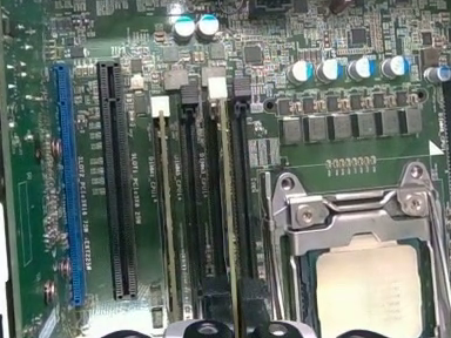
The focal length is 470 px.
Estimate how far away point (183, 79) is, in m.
0.182
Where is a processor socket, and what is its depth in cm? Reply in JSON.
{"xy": [369, 284], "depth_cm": 18.5}
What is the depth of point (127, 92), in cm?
18.5
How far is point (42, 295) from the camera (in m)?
0.130
